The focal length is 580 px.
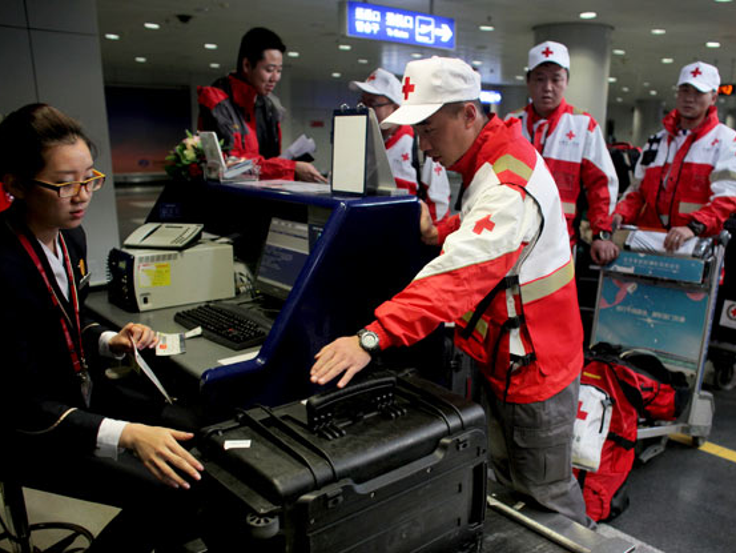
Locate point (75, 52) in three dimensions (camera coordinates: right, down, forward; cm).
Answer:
(-267, -204, 524)

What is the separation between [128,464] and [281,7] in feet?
25.2

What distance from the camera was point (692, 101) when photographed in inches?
130

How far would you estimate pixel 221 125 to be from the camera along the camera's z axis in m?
2.77

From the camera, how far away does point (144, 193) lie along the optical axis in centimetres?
1626

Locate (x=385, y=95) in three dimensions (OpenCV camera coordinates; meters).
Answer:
(0.10, -1.07, 3.43)

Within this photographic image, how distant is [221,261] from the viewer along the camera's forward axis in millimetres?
2371

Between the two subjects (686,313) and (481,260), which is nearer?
(481,260)

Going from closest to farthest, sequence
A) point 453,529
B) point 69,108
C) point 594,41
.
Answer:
1. point 453,529
2. point 69,108
3. point 594,41

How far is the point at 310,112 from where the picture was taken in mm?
19762

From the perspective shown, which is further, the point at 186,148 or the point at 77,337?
the point at 186,148

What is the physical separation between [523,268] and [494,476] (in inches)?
34.2

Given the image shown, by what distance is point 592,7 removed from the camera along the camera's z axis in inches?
300

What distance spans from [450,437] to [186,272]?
1.52m

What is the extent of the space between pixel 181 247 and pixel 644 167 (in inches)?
113

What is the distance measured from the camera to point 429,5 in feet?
24.5

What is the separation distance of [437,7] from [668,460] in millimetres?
6611

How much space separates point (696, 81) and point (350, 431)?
3.19 metres

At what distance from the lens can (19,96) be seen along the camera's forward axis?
16.4 feet

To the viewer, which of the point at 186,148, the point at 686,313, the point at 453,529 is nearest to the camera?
the point at 453,529

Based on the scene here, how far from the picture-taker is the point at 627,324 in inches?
125

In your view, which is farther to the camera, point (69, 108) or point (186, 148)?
point (69, 108)

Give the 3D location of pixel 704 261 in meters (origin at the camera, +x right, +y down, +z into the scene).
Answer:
(1.66, -0.07, 2.87)
